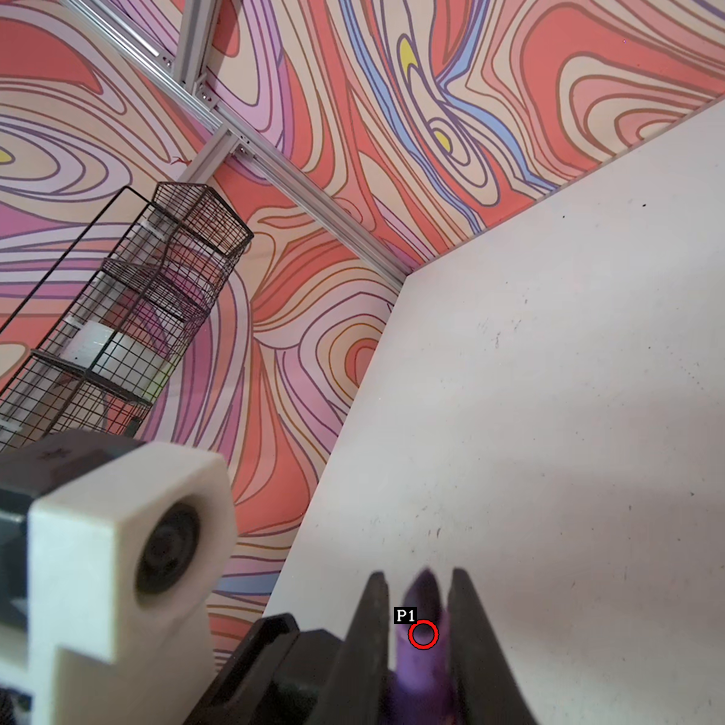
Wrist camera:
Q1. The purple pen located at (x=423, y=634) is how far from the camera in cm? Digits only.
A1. 7.2

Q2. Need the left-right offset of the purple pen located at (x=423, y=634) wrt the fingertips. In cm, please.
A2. 0.3 to the right

